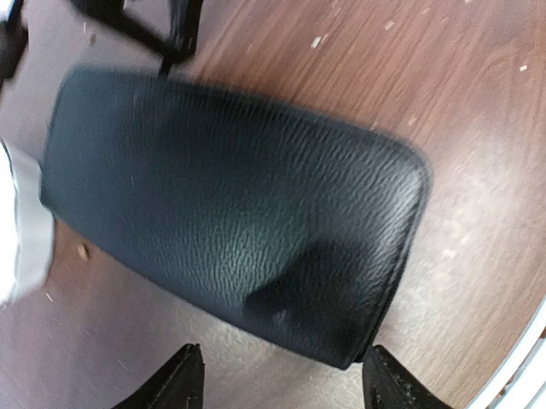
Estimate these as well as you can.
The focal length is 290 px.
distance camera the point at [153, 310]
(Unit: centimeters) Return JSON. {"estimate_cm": 16.0}
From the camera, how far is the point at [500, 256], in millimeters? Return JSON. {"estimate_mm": 117}
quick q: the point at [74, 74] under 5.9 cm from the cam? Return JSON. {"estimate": false}
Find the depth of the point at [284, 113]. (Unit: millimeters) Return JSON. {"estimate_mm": 111}
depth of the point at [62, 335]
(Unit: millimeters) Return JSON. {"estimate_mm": 183}
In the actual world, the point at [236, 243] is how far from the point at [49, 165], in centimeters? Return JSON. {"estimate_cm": 14.4}
